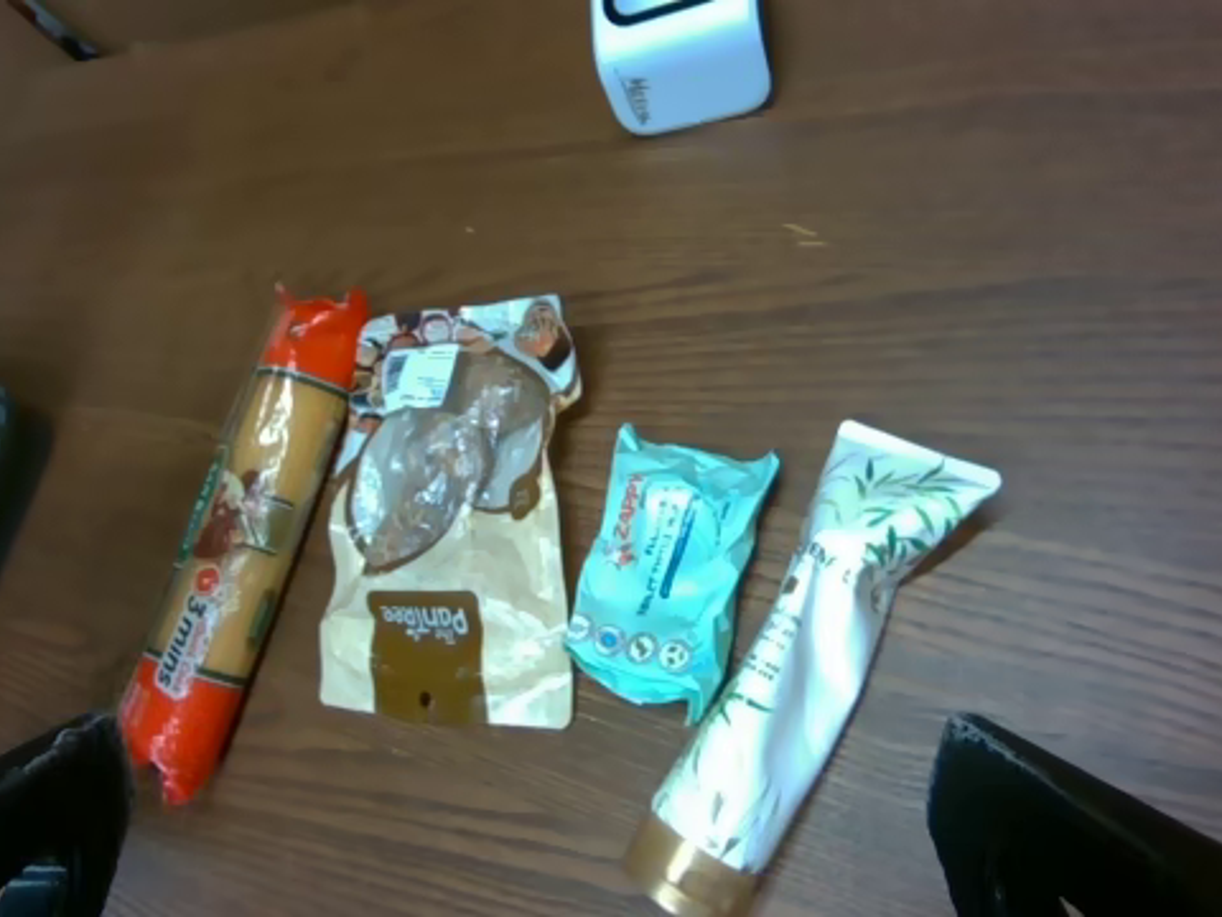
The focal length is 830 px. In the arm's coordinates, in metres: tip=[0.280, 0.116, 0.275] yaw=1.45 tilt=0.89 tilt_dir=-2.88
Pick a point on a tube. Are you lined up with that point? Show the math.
Tube: pixel (899, 492)
Spot straight below the gripper: (820, 777)
Gap right in the image ≈ 0.045 m
Gap up in the image ≈ 0.104 m
Image right, in the arm's axes = (cos(yaw), sin(yaw)) = (cos(1.45), sin(1.45)) = (0.121, 0.993)
Image up, in the arm's axes = (-sin(yaw), cos(yaw)) = (-0.993, 0.121)
Move = gap right × image right + gap up × image up = 0.045 × (0.121, 0.993) + 0.104 × (-0.993, 0.121) = (-0.098, 0.057) m
Goal = tip + move = (0.280, 0.116) + (-0.098, 0.057) = (0.182, 0.173) m
Distance to move = √((-0.098)² + 0.057²) = 0.113 m
Lined up (within 0.02 m)? 0.113 ≥ 0.02, so no
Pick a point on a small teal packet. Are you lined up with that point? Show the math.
Small teal packet: pixel (650, 622)
Spot straight below the gripper: (820, 777)
Gap right in the image ≈ -0.063 m
Gap up in the image ≈ 0.064 m
Image right, in the arm's axes = (cos(yaw), sin(yaw)) = (cos(1.45), sin(1.45)) = (0.121, 0.993)
Image up, in the arm's axes = (-sin(yaw), cos(yaw)) = (-0.993, 0.121)
Move = gap right × image right + gap up × image up = -0.063 × (0.121, 0.993) + 0.064 × (-0.993, 0.121) = (-0.071, -0.055) m
Goal = tip + move = (0.280, 0.116) + (-0.071, -0.055) = (0.209, 0.061) m
Distance to move = √((-0.071)² + (-0.055)²) = 0.090 m
Lined up (within 0.02 m)? 0.090 ≥ 0.02, so no
